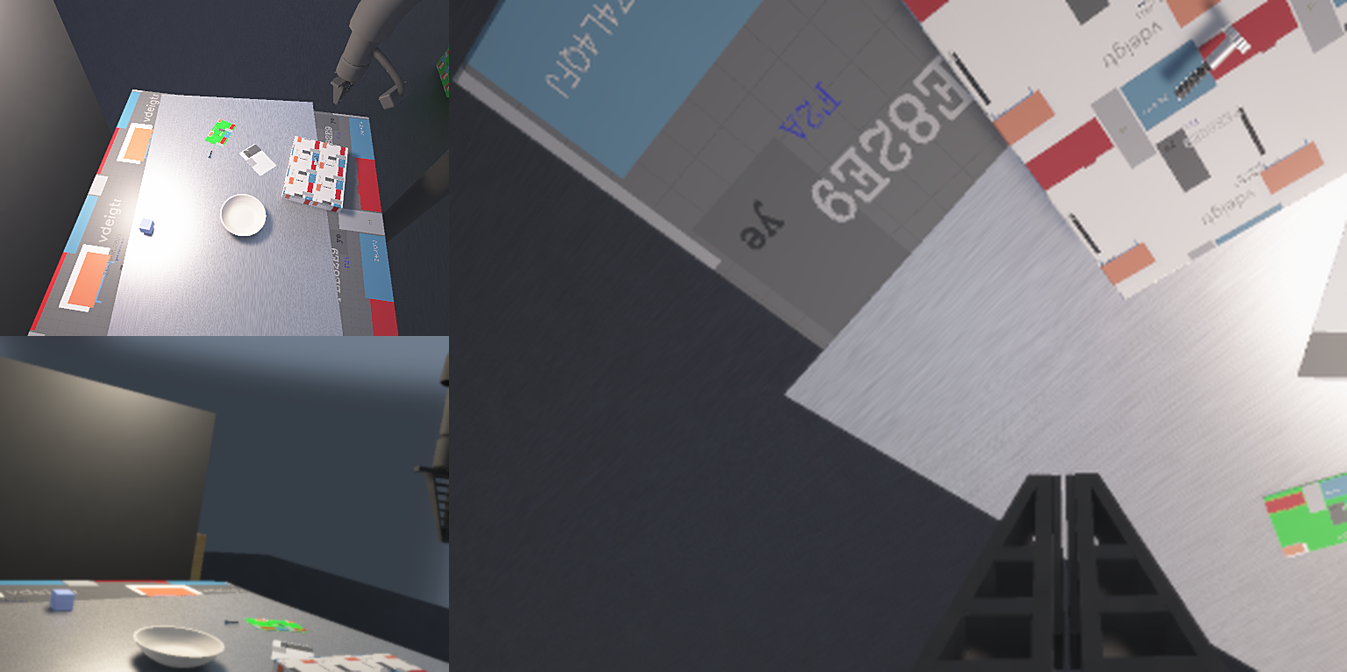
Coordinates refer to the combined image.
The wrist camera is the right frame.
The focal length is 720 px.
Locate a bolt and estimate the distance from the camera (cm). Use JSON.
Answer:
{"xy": [1214, 60], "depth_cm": 20.0}

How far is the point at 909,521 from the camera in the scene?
1.338m

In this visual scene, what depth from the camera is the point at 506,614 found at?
5.525 ft

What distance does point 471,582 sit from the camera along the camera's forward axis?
1.628 metres

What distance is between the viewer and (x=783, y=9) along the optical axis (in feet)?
0.832

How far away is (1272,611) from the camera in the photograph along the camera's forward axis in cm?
39.0

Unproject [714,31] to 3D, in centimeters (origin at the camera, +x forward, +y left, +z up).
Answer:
(26.3, 5.5, 10.1)

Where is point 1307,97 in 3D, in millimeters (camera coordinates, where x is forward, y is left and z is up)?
(206, -131, 76)

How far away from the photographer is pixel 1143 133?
0.734 feet

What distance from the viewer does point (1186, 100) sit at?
215 millimetres

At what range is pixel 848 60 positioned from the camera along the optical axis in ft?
0.847
